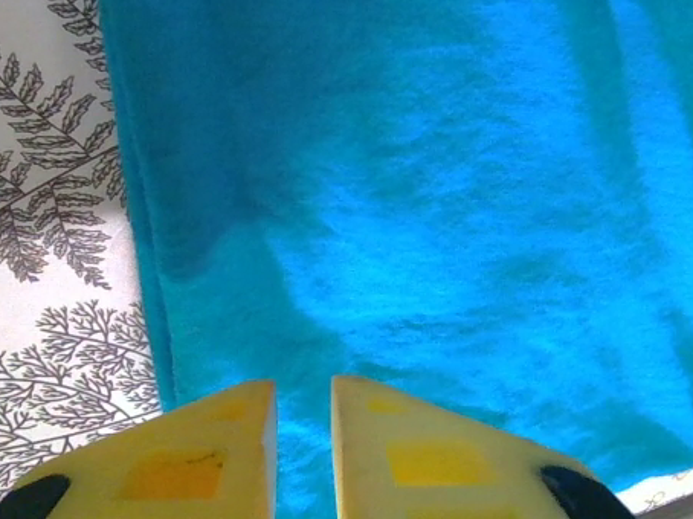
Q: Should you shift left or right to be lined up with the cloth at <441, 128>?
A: Right!
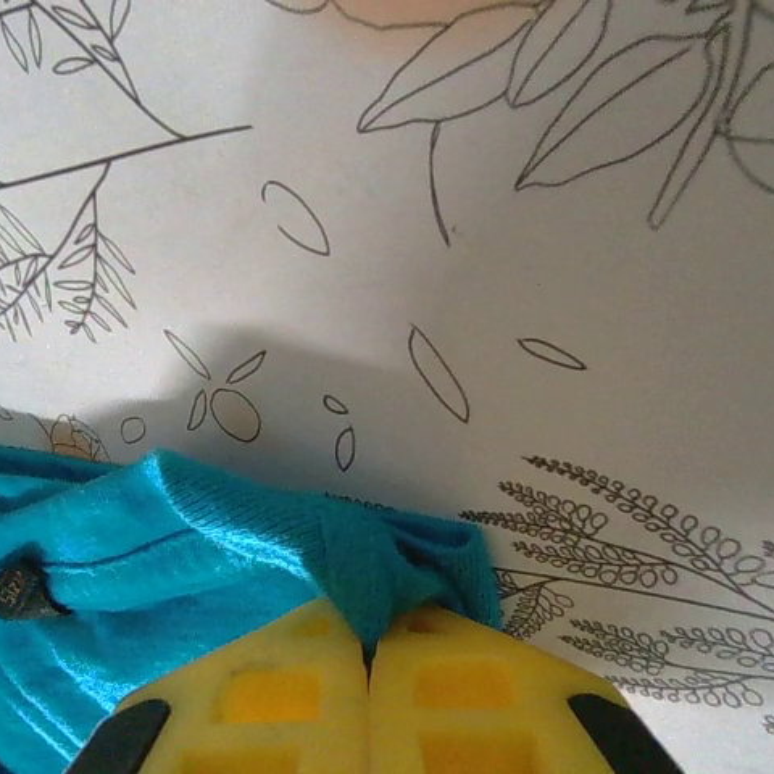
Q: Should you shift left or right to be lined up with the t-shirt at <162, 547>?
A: Left!
